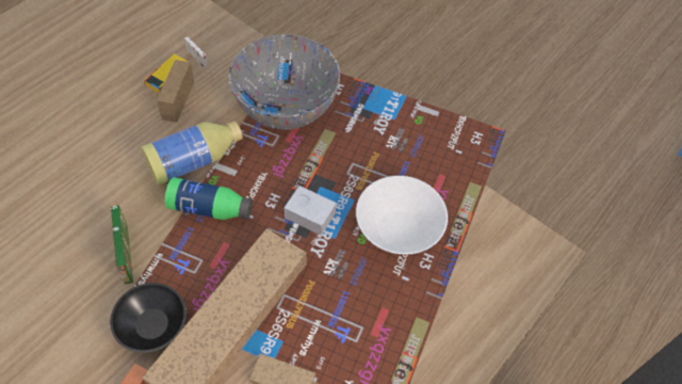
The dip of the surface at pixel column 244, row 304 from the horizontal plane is 0°.
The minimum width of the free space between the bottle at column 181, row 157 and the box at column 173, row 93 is 5 cm.
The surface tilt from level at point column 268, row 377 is 0°.
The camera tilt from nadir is 33°.
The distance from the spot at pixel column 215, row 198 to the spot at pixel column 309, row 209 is 13 cm.
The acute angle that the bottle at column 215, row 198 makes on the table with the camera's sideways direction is 12°.
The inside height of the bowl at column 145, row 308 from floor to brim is 2 cm.
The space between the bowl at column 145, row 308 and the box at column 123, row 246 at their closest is 2 cm.
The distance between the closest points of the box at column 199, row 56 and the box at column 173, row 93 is 3 cm.
